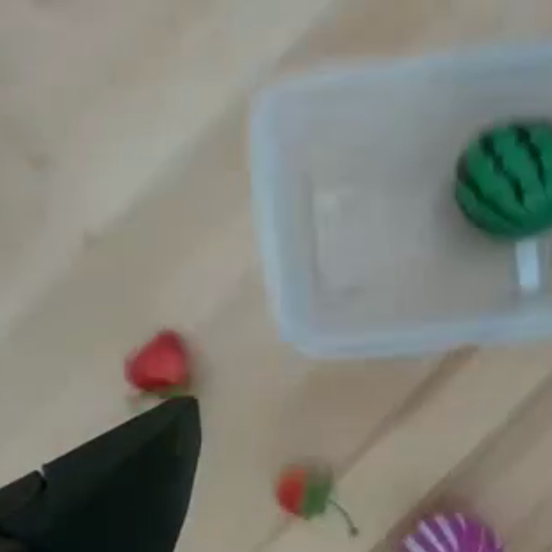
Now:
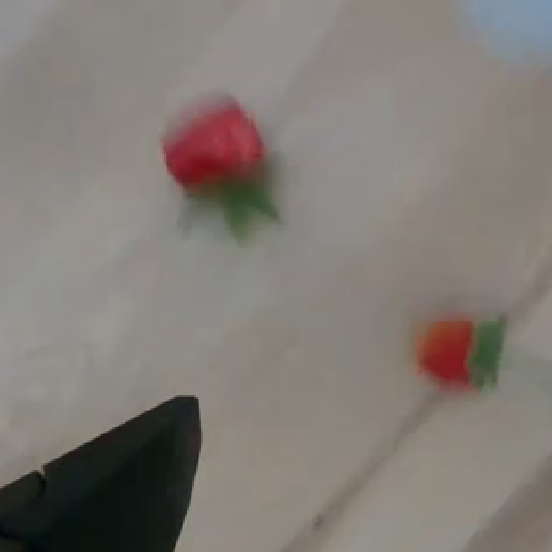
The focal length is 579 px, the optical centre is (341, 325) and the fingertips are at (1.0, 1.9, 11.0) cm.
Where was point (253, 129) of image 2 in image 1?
[182, 360]
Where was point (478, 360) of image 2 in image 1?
[310, 501]
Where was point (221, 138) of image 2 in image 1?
[162, 366]
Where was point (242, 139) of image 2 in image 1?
[174, 368]
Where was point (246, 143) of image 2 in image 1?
[176, 370]
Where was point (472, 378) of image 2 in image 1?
[307, 512]
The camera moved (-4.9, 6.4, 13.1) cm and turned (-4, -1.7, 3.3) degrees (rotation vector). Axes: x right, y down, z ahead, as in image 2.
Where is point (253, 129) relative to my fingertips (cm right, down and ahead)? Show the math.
Match in image 1: (182, 360)
Lens distortion: small
Without the rotation = (182, 360) rotated by (4, 1.7, -3.3) degrees = (202, 328)
Shift in y = 328 - 129 = 199 px
Pixels from centre = 328 - 325 = 3 px
Depth = (focal length * move down - pixels from centre * move ahead) / shift = (579 * 6.4 - 3 * 13.1) / 199 = (3705.6 - 39.3) / 199 = 3666.3 / 199 = 18.4 cm
Right of the camera = (x - centre x) * depth / focal length = (253 - 341) * 18.4 / 579 = -2.8 cm
Down from the camera = (y - centre y) * depth / focal length = (129 - 325) * 18.4 / 579 = -6.2 cm
Offset = (right, down, depth) - fingertips = (-2.8, -6.2, 18.4) - (1.0, 1.9, 11.0) = (-3.8, -8.1, 7.4) cm
Between the fingers? no
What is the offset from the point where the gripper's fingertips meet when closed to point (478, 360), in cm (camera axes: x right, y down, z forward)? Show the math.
Match in image 1: (310, 501)
Lens distortion: small
Without the rotation = (310, 501) rotated by (4, 1.7, -3.3) degrees = (336, 459)
Shift in x = 336 - 478 = -142 px
Pixels from centre = 336 - 341 = -5 px
Depth = (focal length * move right - pixels from centre * move ahead) / shift = (579 * (-4.9) - (-5) * 13.1) / (-142) = (-2837.1 - (-65.5)) / (-142) = -2771.6 / (-142) = 19.5 cm
Right of the camera = (x - centre x) * depth / focal length = (478 - 341) * 19.5 / 579 = 4.6 cm
Down from the camera = (y - centre y) * depth / focal length = (360 - 325) * 19.5 / 579 = 1.2 cm
Offset = (right, down, depth) - fingertips = (4.6, 1.2, 19.5) - (1.0, 1.9, 11.0) = (3.6, -0.7, 8.5) cm
Between the fingers? no
